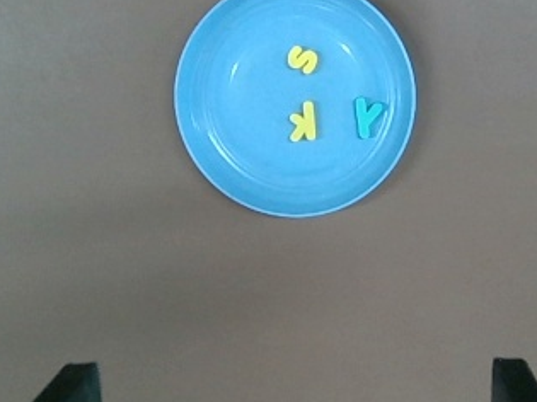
In reality, the blue plate at 292,46 is 0.198 meters wide.
From the viewpoint of this photo, the blue plate at 292,46 is 0.555 meters away.
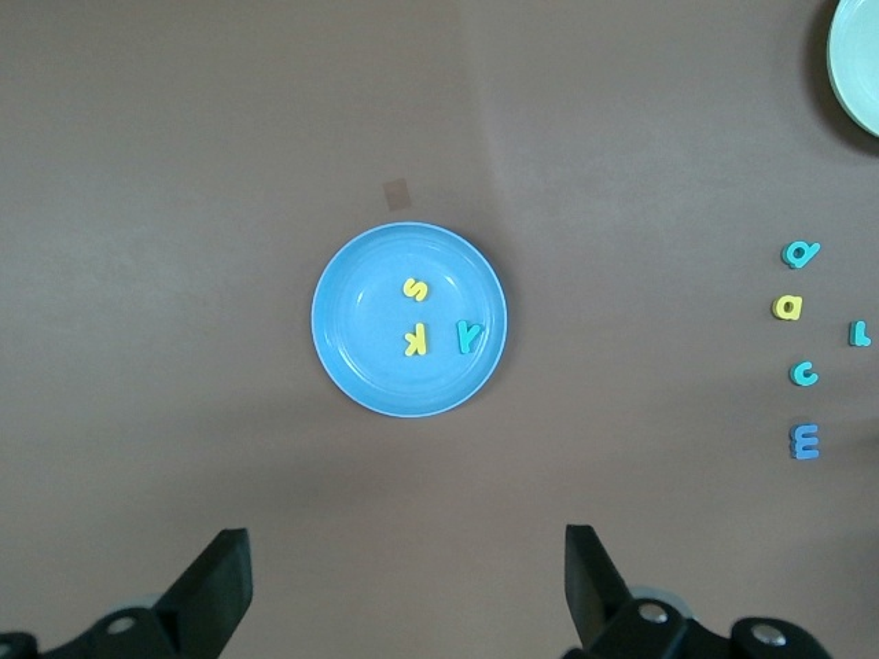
From the viewpoint of this photo, the blue plate at 407,282 is 0.551 meters away.
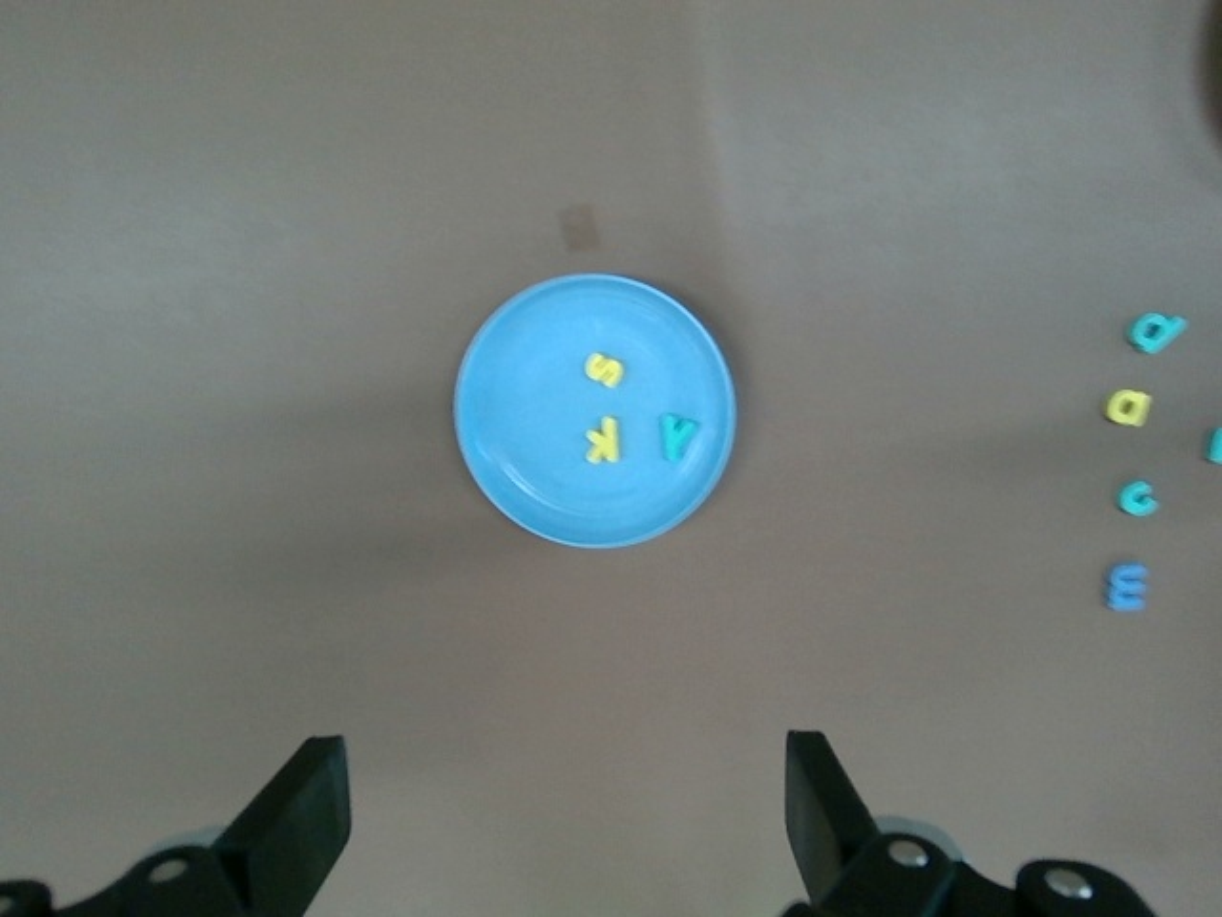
From the viewpoint of this photo, the blue plate is 0.542 meters away.
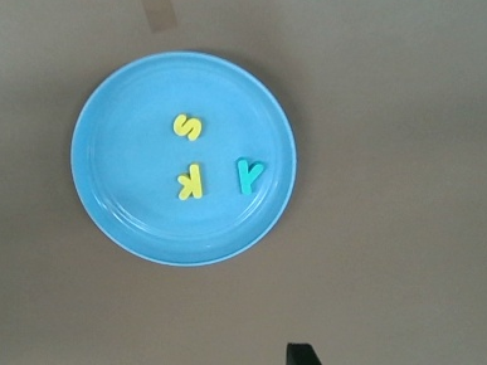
From the viewpoint of this photo, the blue plate is 0.447 meters away.
